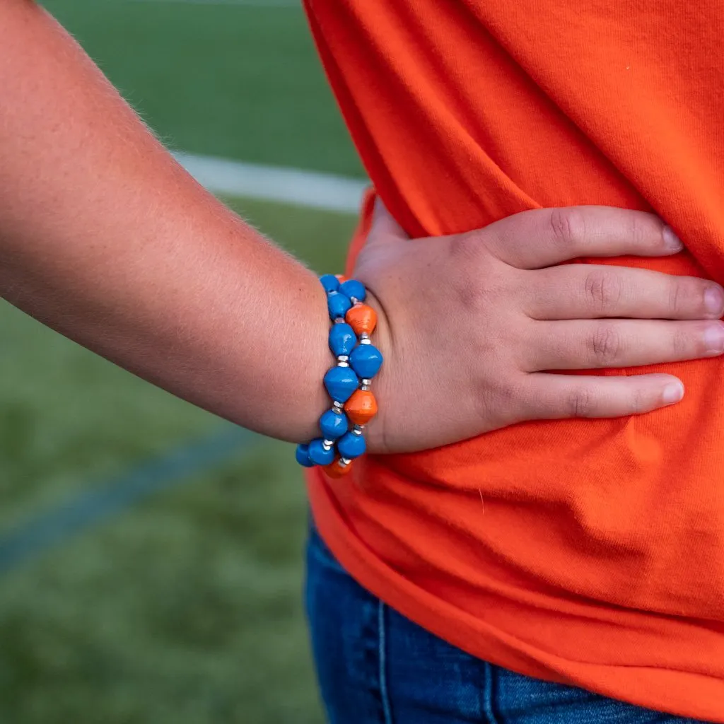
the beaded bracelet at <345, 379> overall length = 6.5 cm.
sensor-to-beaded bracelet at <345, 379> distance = 48.0 cm.
